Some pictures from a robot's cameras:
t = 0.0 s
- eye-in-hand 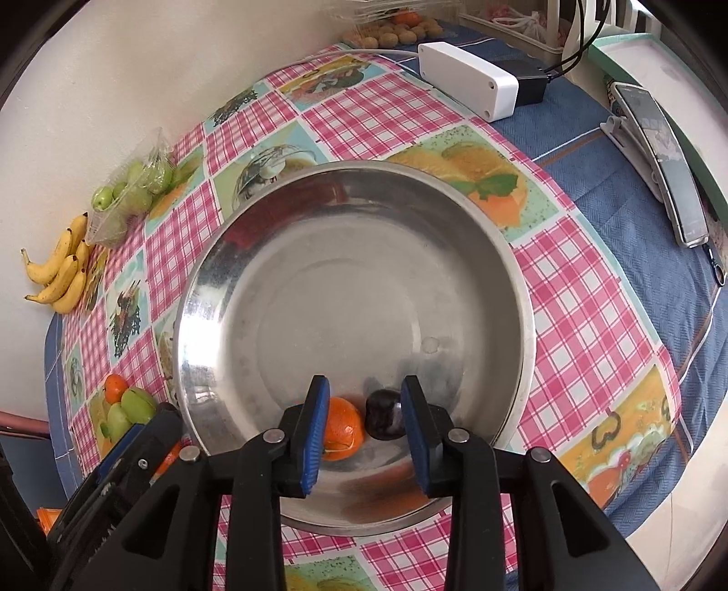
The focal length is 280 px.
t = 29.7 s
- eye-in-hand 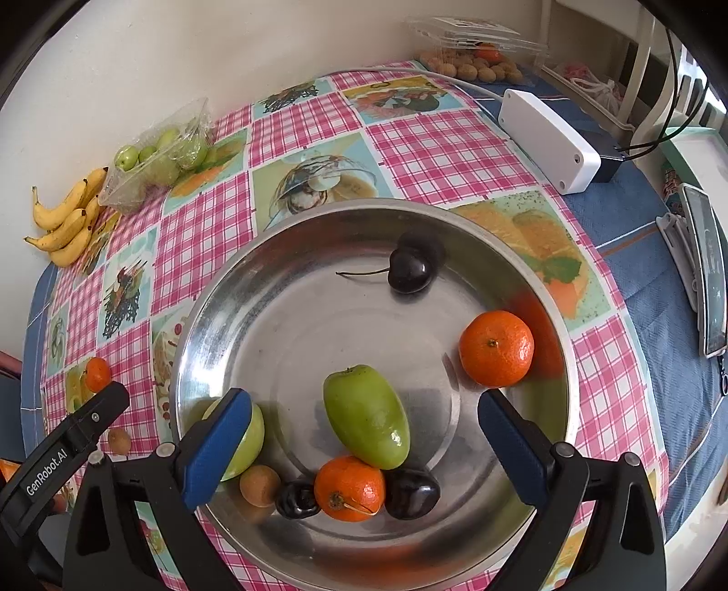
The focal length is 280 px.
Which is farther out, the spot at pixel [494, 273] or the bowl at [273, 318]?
The bowl at [273, 318].

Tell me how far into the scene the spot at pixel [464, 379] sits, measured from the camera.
About 15.1 centimetres.

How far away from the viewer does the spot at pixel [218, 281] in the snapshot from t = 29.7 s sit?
About 16.2 centimetres.

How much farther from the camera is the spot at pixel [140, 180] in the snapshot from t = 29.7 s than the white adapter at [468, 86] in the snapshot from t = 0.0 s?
5.7 centimetres.

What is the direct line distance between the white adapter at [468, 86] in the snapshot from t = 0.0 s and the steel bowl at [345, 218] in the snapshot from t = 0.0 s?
About 17.6 centimetres.

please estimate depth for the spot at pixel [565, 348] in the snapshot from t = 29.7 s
About 11.4 centimetres.

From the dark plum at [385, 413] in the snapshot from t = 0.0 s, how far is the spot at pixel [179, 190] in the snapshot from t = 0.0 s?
About 34.6 centimetres.

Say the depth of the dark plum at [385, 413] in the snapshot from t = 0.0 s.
About 13.9 centimetres.

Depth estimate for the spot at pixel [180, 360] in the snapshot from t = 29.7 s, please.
About 14.9 centimetres.

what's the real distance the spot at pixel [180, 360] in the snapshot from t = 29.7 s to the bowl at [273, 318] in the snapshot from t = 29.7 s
About 7.0 centimetres.

